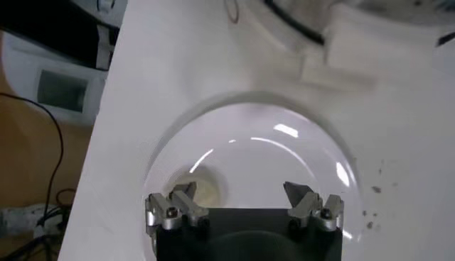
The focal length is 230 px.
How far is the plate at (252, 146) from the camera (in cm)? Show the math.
Physical size ≈ 29.5 cm
Edge pixels: (170, 139), (359, 197)
Size in pixels = √((359 - 170)² + (197 - 139)²) = 198 px
Distance = focal length · physical size / size in pixels = 230 · 29.5 / 198 = 34.3 cm
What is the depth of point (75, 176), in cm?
88.2
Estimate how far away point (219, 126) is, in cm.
33.9
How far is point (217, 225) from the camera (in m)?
0.146
